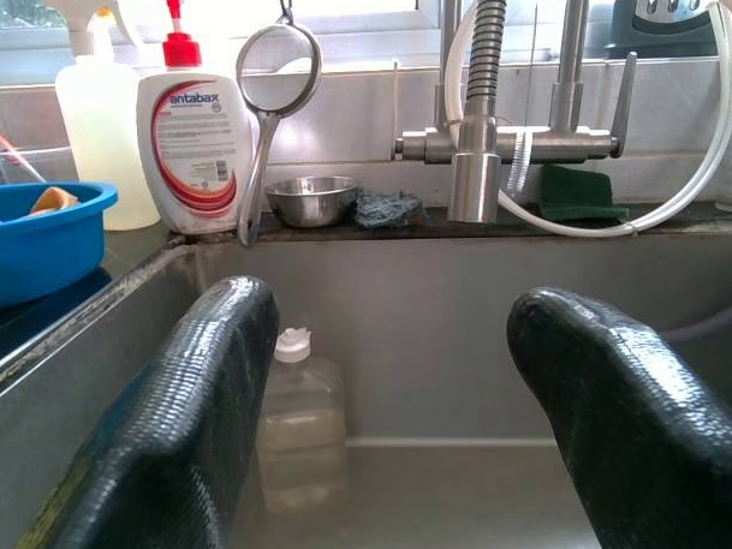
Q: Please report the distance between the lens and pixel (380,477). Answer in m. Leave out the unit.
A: 0.456
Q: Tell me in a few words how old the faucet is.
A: Can't tell from the photo
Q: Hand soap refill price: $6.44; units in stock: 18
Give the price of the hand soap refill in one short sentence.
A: The hand soap refill costs $6.44.
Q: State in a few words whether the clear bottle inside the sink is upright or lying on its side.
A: Standing upright
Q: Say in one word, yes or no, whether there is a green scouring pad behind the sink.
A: Yes
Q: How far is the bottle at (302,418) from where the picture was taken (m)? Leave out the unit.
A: 0.395
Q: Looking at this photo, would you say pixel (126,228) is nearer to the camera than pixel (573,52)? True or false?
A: false
